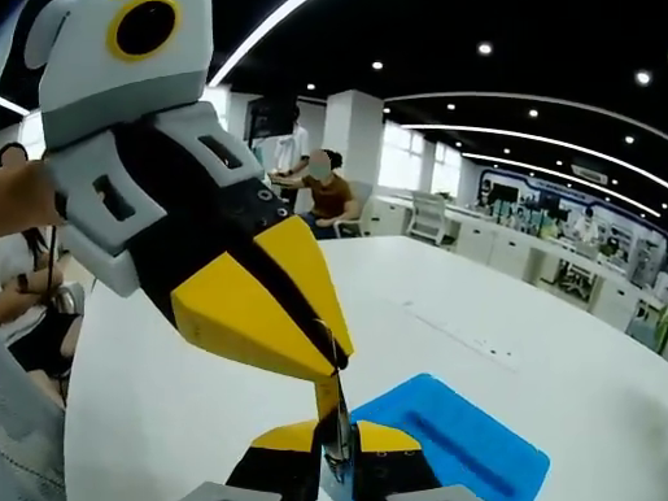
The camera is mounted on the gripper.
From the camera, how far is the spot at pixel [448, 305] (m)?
Roughly 0.563 m

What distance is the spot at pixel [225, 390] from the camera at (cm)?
Roughly 27.2 cm

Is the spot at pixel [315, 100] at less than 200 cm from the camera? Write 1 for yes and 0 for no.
0

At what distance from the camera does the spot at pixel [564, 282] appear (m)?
Roughly 3.267 m

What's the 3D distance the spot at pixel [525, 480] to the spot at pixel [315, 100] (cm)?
Roughly 527.7 cm

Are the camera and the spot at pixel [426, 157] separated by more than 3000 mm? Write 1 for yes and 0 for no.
1

